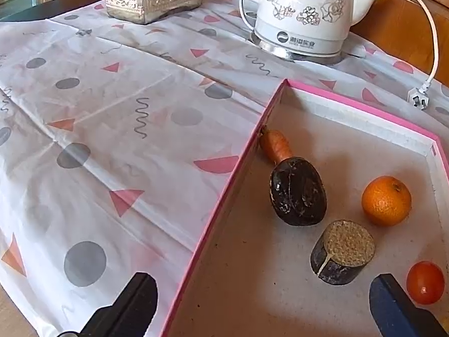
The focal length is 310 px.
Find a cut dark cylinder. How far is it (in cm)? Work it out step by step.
Pixel: (344, 247)
Edge pixels: (321, 279), (361, 226)
Size in pixels = sqrt((361 - 321)^2 + (279 - 226)^2) = 66 px
Physical size: about 4.2 cm
Depth = focal length * physical size / size in pixels = 310 * 4.2 / 66 = 19.7 cm
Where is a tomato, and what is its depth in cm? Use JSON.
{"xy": [426, 279], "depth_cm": 17.8}
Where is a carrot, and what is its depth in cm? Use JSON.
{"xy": [274, 145], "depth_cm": 24.6}
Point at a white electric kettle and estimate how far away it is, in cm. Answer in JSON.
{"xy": [308, 4], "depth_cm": 37.0}
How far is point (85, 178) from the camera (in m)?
0.208
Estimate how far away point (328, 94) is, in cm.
31.2
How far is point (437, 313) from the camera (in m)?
0.185
